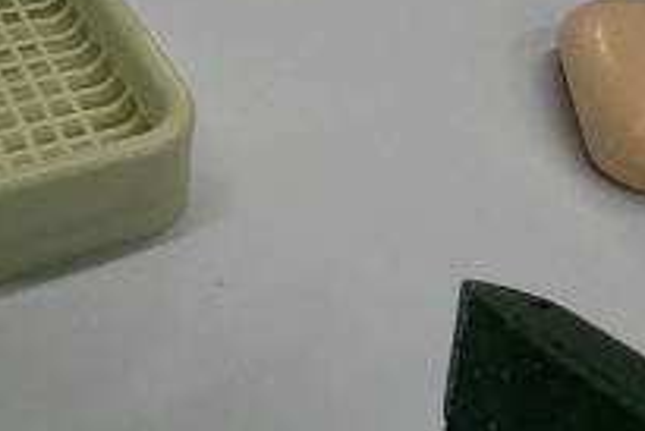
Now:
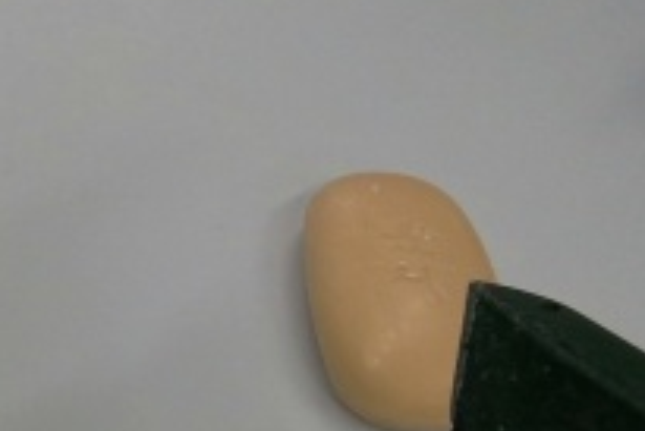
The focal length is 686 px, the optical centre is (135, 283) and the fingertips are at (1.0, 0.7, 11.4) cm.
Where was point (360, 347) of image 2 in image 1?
[628, 121]
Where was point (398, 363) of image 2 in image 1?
out of view
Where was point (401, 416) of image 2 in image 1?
out of view
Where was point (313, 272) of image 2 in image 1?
[573, 69]
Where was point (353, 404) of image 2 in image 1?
[619, 175]
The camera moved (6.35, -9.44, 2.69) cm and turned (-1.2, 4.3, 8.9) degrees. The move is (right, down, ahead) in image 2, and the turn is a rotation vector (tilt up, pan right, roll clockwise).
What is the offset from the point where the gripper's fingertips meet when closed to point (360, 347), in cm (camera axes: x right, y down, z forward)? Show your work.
Match in image 1: (628, 121)
Lens distortion: small
Corrected for the turn = (628, 121) rotated by (1.2, -4.3, -8.9) degrees = (527, 46)
Disparity in y = 46 − 347 = -301 px
Pixels from centre = 46 − 283 = -237 px
Depth = (focal length × move down − pixels from centre × move ahead) / disparity = (686 × (-9.44) − (-237) × 2.69) / (-301) = (-6475.84 − (-637.53)) / (-301) = -5838.31 / (-301) = 19.4 cm
Right of the camera = (x − centre x) × depth / focal length = (360 − 135) × 19.4 / 686 = 6.4 cm
Down from the camera = (y − centre y) × depth / focal length = (347 − 283) × 19.4 / 686 = 1.8 cm
From the fingertips = (right, down, depth) − fingertips = (6.4, 1.8, 19.4) − (1.0, 0.7, 11.4) = (5.4, 1.1, 8.0) cm
Between the fingers? no
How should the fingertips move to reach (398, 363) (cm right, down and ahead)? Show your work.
Match in image 1: out of view, so can't triangulate
Depth by eye ≈ 18.5 cm
Right of the camera = (x − centre x) × depth / focal length = (398 − 135) × 18.5 / 686 = 7.1 cm
Down from the camera = (y − centre y) × depth / focal length = (363 − 283) × 18.5 / 686 = 2.2 cm
From the fingertips = (right, down, depth) − fingertips = (7.1, 2.2, 18.5) − (1.0, 0.7, 11.4) = (6.1, 1.5, 7.1) cm
Between the fingers? no
